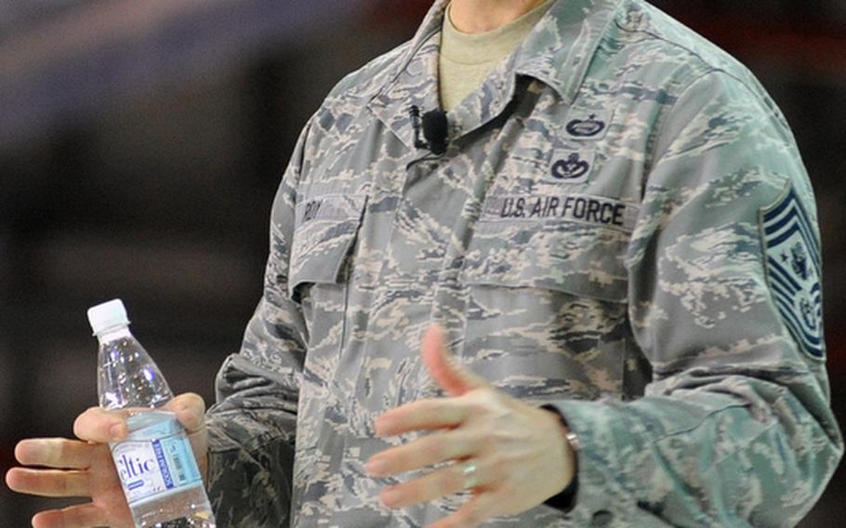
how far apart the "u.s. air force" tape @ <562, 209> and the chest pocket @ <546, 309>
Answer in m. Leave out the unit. 0.09
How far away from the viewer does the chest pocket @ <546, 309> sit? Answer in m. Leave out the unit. 1.96
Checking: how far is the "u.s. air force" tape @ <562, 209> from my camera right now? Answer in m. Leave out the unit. 1.96
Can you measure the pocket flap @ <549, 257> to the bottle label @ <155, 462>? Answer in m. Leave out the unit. 0.38
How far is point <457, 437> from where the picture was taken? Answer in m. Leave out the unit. 1.72
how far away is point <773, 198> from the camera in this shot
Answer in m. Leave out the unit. 1.89
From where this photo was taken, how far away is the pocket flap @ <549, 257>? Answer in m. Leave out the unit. 1.96
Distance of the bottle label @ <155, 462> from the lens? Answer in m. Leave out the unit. 1.99
